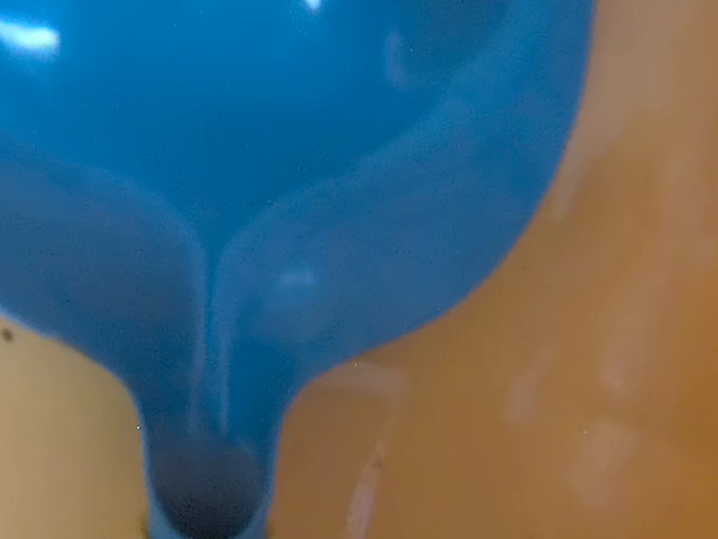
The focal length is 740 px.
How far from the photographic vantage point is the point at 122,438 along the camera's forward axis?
81 millimetres

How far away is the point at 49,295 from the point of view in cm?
7.1

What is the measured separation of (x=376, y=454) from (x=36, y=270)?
0.044 m

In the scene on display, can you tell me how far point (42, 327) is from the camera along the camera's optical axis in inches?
2.80

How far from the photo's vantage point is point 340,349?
0.081 m

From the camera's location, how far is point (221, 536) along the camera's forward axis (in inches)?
2.92

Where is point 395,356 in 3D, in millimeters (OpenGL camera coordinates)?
(3, -9, -85)

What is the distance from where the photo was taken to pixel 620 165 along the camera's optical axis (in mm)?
85

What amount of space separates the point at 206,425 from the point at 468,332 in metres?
0.032

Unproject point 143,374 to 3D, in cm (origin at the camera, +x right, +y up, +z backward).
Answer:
(-2.3, -1.0, -7.3)

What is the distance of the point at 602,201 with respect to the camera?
8.6 cm

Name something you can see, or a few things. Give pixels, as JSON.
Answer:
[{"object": "hand rake", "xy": [201, 137]}]

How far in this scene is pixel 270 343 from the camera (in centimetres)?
7.7

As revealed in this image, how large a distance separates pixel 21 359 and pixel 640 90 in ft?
0.228
